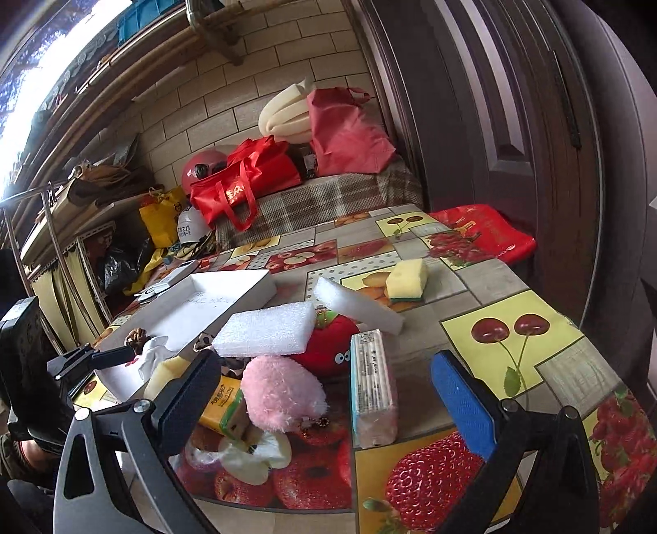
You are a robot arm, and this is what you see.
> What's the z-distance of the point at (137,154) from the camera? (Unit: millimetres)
1006
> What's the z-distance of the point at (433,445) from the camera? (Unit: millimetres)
134
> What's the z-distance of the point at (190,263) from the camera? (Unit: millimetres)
635
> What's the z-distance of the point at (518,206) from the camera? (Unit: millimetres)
513
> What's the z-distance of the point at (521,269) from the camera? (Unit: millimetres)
551
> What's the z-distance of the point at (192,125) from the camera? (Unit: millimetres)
982
